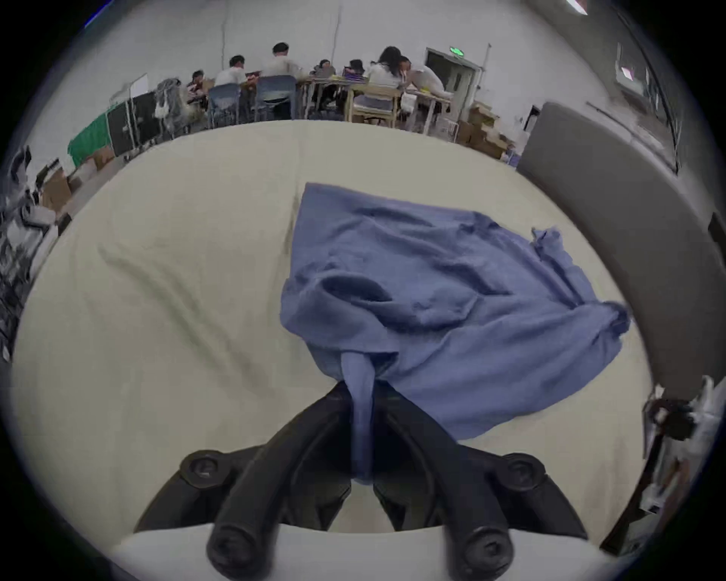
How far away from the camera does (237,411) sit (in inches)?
5.02

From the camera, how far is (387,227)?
26.5 cm

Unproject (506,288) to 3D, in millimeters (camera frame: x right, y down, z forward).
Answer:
(178, -4, 230)

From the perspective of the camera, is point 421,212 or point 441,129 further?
point 441,129

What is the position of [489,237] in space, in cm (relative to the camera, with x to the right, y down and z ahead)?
(20.5, -8.8, 30.3)

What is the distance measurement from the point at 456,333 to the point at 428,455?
0.119m

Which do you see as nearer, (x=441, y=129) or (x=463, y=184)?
(x=463, y=184)

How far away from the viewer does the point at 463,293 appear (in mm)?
217

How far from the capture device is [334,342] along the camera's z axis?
0.157m

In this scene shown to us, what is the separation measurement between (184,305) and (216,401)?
103mm

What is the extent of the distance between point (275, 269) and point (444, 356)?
183mm

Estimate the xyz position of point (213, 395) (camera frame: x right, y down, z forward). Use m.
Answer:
(-0.117, 0.081, 0.129)

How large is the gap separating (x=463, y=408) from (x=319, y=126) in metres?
0.906

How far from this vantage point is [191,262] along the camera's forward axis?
19.8 centimetres

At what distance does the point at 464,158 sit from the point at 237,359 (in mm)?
908

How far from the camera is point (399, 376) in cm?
15.1

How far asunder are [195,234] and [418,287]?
11.43 inches

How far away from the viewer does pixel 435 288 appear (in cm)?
21.5

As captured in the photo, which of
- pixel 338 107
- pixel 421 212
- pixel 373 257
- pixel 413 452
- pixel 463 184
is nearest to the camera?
pixel 413 452

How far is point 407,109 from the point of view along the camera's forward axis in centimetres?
274.8

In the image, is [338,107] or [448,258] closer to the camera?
[448,258]

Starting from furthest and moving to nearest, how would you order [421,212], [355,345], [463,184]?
[463,184]
[421,212]
[355,345]

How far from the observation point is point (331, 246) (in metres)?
0.235
